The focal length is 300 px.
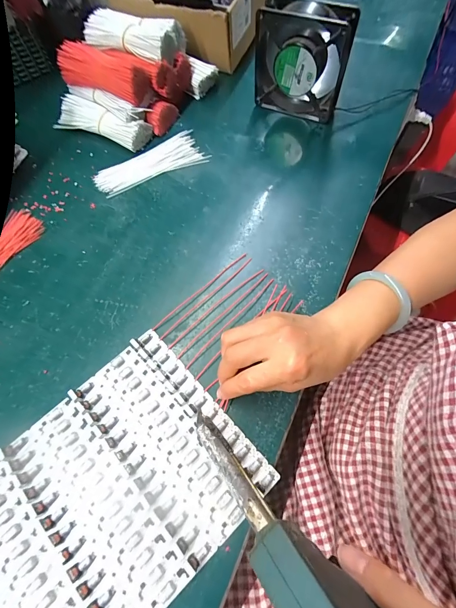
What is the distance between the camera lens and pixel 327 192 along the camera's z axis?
393 millimetres

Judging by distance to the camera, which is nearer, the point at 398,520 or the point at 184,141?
the point at 398,520

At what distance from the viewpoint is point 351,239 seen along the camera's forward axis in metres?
0.361

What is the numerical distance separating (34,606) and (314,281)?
378 millimetres

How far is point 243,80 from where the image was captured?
1.625 feet

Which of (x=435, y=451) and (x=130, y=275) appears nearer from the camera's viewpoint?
(x=435, y=451)

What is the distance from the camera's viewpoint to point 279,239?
36.5 cm

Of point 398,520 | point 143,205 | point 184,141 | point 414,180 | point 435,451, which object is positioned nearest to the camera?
point 435,451

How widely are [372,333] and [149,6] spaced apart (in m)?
0.583

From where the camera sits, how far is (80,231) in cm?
38.9

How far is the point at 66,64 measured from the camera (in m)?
0.441

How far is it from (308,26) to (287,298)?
34.6cm

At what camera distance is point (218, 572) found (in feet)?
0.787

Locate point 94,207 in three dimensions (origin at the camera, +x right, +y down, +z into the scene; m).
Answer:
(-0.183, -0.132, 0.407)

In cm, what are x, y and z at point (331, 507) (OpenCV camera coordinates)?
(11.0, 21.5, 31.4)

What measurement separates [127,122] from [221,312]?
0.320 m

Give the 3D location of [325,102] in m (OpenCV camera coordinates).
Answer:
(0.138, -0.283, 0.416)

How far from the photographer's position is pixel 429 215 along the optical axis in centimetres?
60.2

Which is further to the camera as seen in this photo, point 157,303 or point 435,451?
point 157,303

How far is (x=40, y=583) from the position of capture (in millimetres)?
236

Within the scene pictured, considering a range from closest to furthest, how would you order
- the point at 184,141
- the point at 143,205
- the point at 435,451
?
the point at 435,451 → the point at 143,205 → the point at 184,141

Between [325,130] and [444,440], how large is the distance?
42.4cm

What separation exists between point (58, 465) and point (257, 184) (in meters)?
0.398
